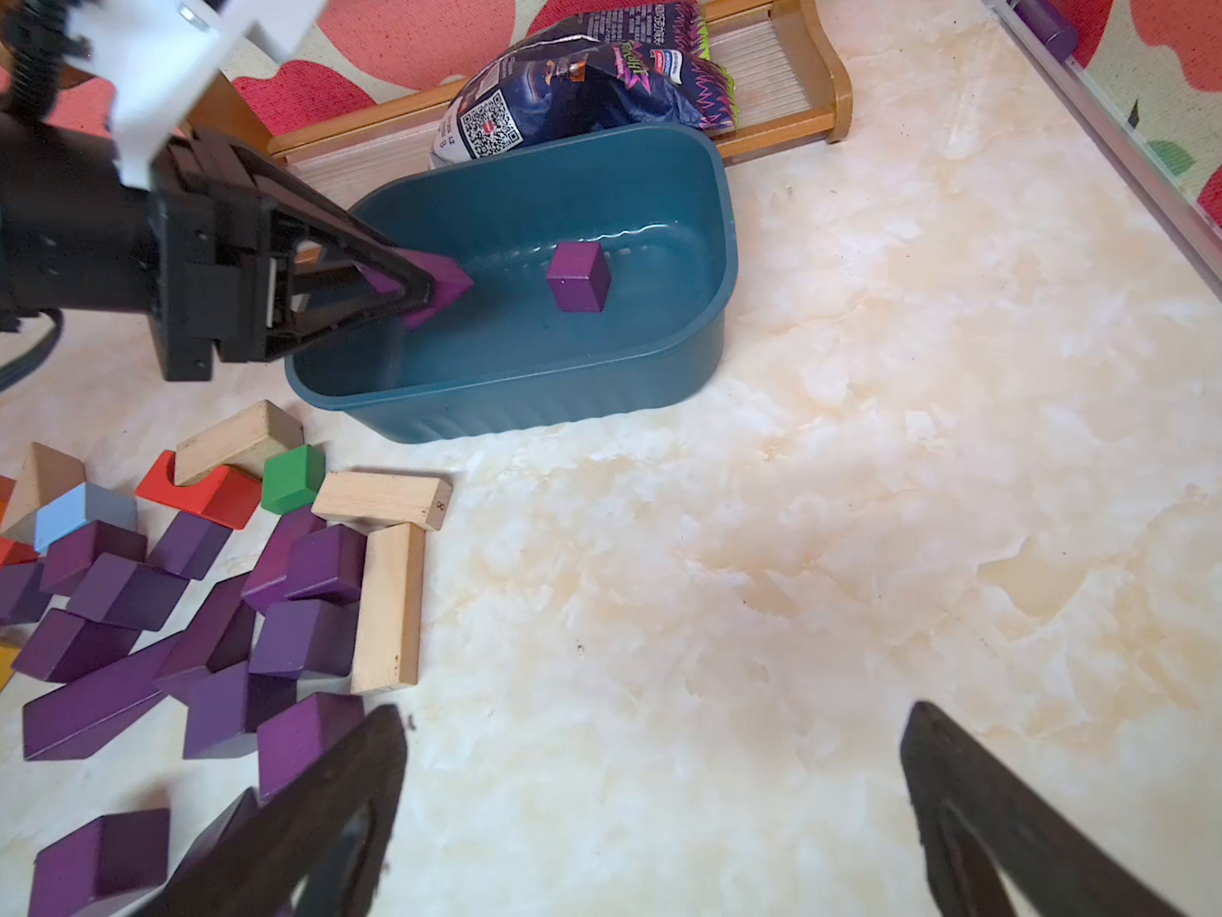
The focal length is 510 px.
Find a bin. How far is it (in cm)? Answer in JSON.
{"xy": [547, 387], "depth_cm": 25.6}
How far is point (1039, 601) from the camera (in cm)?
21.5
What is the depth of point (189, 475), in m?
0.300
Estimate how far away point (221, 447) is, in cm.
30.4
